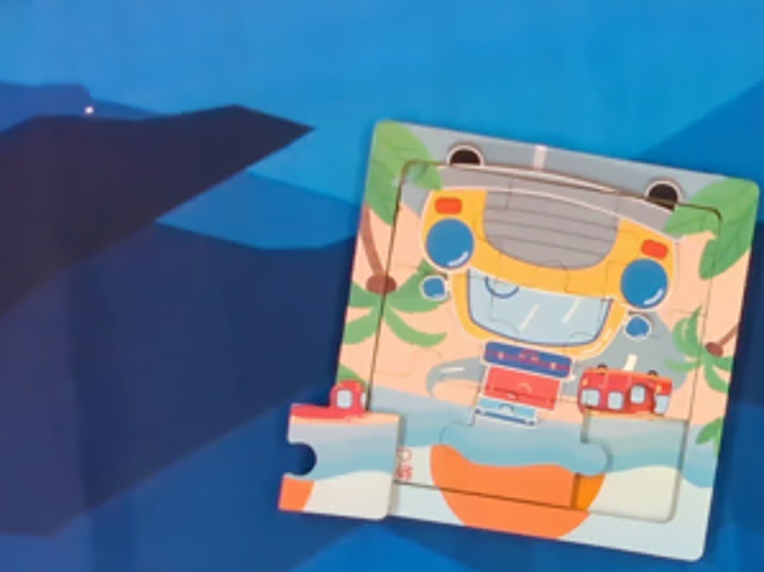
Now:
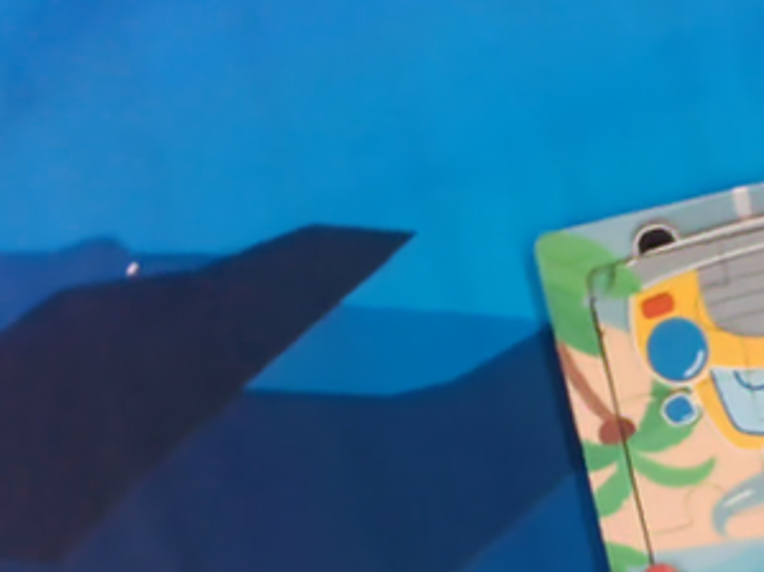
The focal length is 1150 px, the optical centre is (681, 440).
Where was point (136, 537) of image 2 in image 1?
[46, 319]
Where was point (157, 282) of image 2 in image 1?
[107, 124]
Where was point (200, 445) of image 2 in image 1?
[112, 258]
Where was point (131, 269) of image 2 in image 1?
[88, 110]
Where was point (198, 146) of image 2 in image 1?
[163, 31]
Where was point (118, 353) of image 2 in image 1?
[65, 174]
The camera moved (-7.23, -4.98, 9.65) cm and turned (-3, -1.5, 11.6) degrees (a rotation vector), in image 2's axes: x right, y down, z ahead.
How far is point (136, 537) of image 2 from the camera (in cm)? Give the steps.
Same point in image 1: (46, 319)
Lens distortion: small
Without the rotation = (46, 319) rotated by (3, 1.5, -11.6) degrees = (65, 387)
Parallax in y = 387 - 537 = -150 px
Pixels from centre = 387 - 440 = -53 px
Depth = (focal length * move down - pixels from centre * move ahead) / parallax = (1150 * (-4.98) - (-53) * 9.65) / (-150) = (-5727 - (-511.45)) / (-150) = -5215.55 / (-150) = 34.8 cm
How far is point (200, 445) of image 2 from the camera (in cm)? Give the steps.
Same point in image 1: (112, 258)
Lens distortion: small
Without the rotation = (112, 258) rotated by (3, 1.5, -11.6) degrees = (114, 314)
Parallax in y = 314 - 445 = -131 px
Pixels from centre = 314 - 440 = -126 px
Depth = (focal length * move down - pixels from centre * move ahead) / parallax = (1150 * (-4.98) - (-126) * 9.65) / (-131) = (-5727 - (-1215.9)) / (-131) = -4511.1 / (-131) = 34.4 cm
